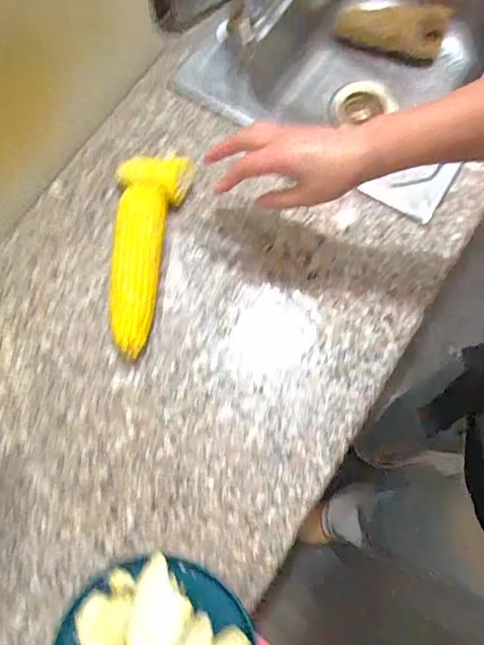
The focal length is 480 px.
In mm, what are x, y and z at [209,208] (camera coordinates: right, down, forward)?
(-42, -143, 627)

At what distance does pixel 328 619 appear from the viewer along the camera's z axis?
1.090 meters

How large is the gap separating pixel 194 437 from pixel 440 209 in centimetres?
42.1

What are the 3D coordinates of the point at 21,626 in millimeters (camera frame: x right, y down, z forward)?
(-228, 314, 465)

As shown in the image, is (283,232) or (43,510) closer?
(43,510)

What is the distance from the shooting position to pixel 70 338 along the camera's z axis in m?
0.570

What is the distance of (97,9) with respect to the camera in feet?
1.993

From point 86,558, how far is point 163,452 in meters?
0.136

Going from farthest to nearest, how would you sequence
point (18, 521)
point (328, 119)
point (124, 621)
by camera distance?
point (328, 119)
point (18, 521)
point (124, 621)

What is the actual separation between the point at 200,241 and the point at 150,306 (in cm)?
12.1

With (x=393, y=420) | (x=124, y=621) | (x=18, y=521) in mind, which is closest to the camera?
(x=124, y=621)

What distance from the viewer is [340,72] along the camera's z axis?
2.783 ft

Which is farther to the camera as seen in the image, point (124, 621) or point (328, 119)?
point (328, 119)

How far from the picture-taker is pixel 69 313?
588 mm

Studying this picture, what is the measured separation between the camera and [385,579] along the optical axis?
1102mm

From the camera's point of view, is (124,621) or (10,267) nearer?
(124,621)

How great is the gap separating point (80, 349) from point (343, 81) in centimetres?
63.4

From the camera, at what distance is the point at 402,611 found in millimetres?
1067

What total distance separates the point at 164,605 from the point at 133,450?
0.164m

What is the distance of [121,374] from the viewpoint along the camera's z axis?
1.817 ft

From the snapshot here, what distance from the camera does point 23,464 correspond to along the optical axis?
524 millimetres

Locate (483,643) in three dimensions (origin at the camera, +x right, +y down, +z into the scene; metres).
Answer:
(0.528, 0.704, 1.001)

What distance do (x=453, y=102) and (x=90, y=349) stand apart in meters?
0.442
